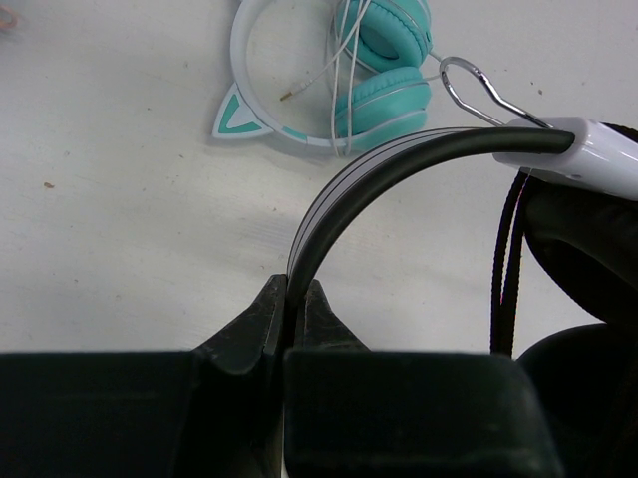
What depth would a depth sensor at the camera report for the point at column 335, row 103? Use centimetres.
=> ~34.1 cm
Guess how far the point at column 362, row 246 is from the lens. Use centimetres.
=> ~39.6 cm
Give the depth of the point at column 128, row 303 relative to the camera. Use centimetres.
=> ~32.9 cm
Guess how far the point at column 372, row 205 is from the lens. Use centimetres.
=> ~40.0 cm
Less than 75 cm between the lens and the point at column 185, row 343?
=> yes
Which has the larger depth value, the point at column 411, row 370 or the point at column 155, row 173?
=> the point at column 155, row 173
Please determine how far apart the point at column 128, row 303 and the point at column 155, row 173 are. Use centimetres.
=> ~11.3 cm
